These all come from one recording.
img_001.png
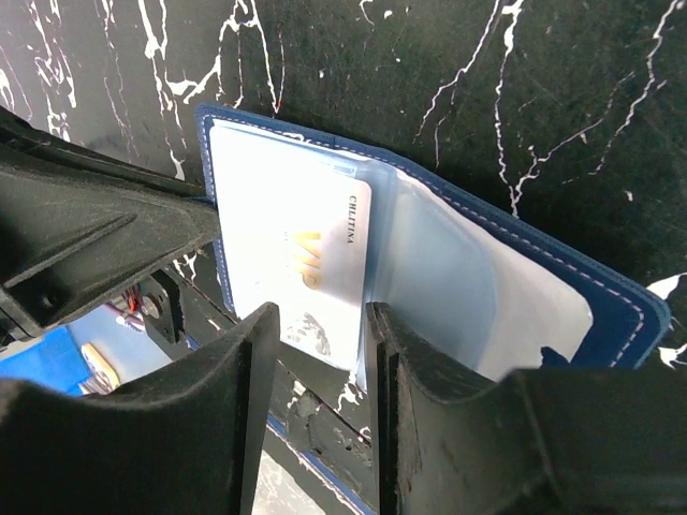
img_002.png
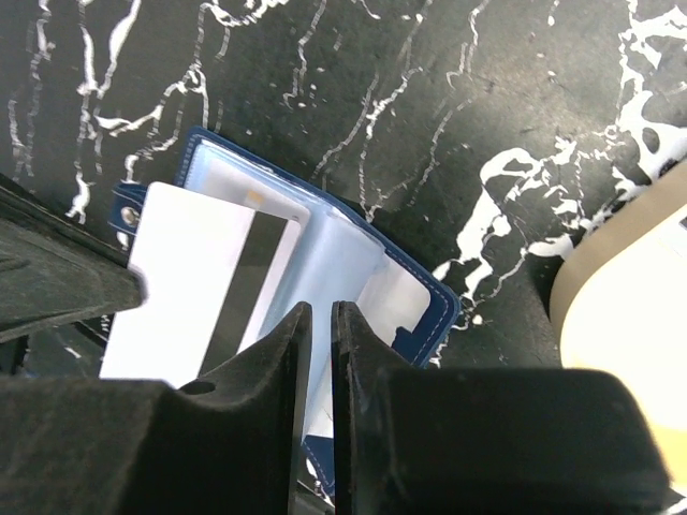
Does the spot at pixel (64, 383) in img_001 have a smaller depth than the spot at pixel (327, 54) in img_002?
No.
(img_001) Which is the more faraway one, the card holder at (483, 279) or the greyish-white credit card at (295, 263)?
The greyish-white credit card.
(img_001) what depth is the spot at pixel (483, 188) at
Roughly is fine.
~0.11 meters.
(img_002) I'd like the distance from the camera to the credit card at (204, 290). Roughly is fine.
~0.16 meters.
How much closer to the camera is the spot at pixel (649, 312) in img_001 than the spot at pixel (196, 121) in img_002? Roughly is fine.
0.11 meters.
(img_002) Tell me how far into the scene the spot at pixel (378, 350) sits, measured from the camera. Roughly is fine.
~0.10 meters.
